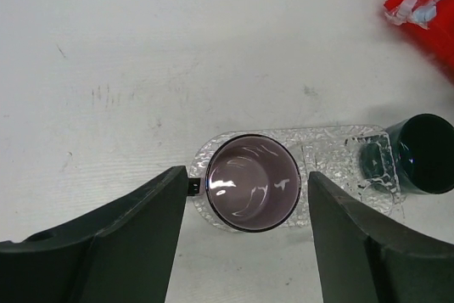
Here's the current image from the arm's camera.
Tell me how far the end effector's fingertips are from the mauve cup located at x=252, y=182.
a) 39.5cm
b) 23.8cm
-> b
